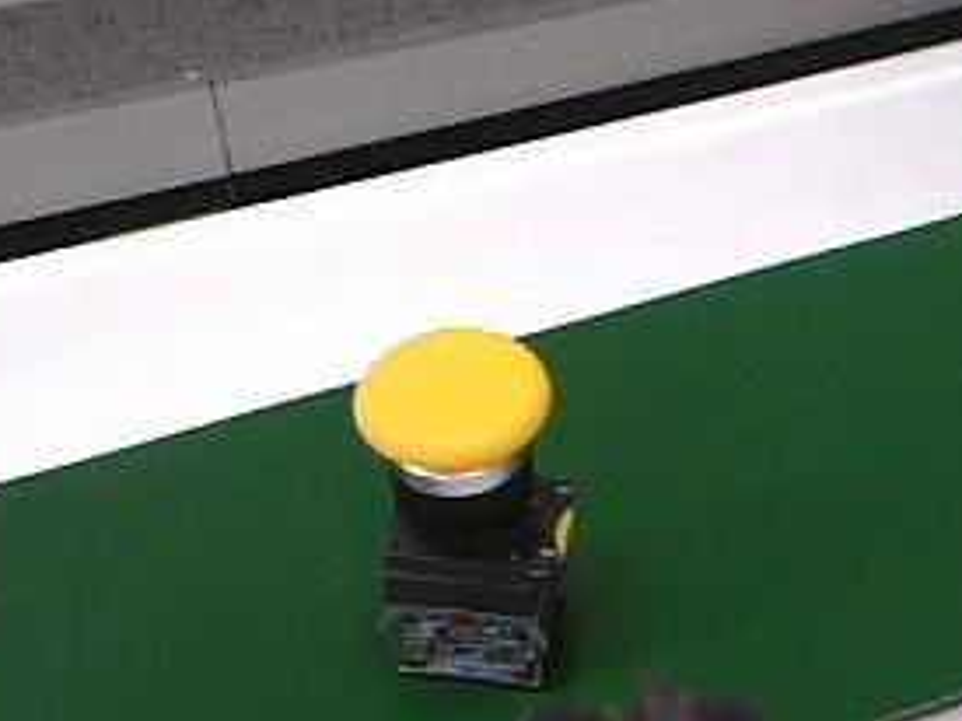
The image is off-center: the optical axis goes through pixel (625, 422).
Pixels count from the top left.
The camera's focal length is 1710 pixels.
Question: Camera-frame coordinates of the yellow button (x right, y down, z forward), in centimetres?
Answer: [-3.1, -0.5, 31.6]

